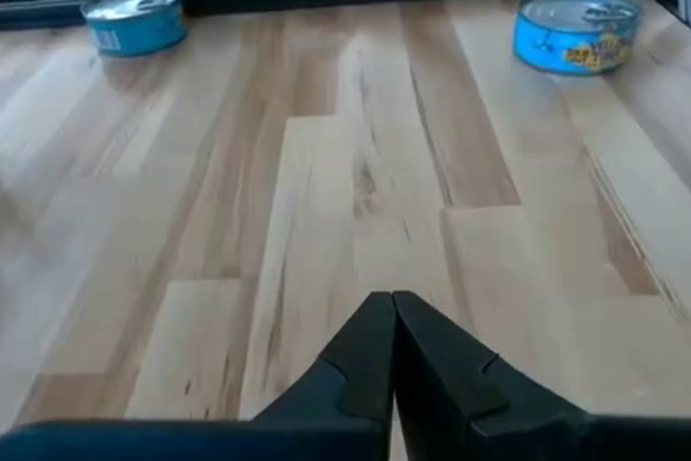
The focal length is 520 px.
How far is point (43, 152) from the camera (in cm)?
34.1
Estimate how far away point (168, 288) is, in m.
0.242
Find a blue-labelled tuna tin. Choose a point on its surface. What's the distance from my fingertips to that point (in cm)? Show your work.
Where the fingertips would meet: at (396, 318), depth ≈ 11.0 cm
Blue-labelled tuna tin: at (578, 21), depth ≈ 36.0 cm
Forward = object depth − fingertip depth = 36.0 − 11.0 = 25.0 cm
Right of the fingertips ≈ 15.0 cm
Down from the fingertips ≈ -16.3 cm
Straight-line distance = √(forward² + right² + down²) = √(25.0² + 15.0² + (-16.3)²) = 33.4 cm
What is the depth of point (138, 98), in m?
0.388
